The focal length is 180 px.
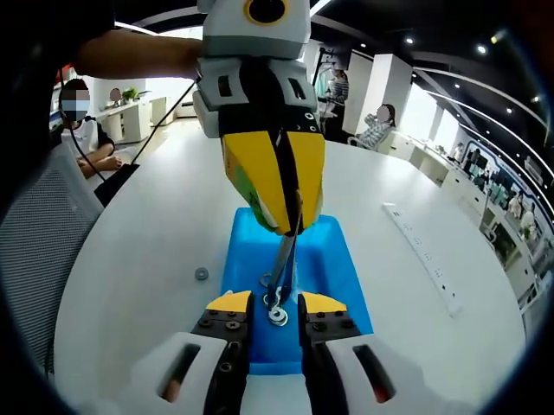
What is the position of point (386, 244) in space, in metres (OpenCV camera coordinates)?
(0.187, 0.057, 0.274)

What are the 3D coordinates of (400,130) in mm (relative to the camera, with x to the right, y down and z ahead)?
(2990, -1999, 3422)

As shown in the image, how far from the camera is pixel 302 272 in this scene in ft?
0.686

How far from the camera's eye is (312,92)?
10.2 cm

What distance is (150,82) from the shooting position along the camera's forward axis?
8.641 feet

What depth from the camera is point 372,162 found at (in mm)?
610

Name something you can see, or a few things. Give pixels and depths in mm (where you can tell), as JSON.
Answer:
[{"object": "white table", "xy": [130, 285], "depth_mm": 146}, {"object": "slim metal tweezers", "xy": [284, 259]}, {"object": "shallow blue plastic container", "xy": [247, 251], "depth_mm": 219}]

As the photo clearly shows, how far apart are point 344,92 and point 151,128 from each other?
143.17 inches

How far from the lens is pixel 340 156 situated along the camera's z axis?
22.74 inches

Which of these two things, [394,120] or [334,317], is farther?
[394,120]

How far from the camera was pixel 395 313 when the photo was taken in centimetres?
17.2

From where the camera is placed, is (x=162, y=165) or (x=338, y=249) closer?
(x=338, y=249)

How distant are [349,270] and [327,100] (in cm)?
185.3

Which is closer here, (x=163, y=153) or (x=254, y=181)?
(x=254, y=181)

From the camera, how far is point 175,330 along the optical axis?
0.128 m

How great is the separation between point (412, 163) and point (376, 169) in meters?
2.596

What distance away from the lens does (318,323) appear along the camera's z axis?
0.074 m

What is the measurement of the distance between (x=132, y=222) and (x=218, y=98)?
0.248 m
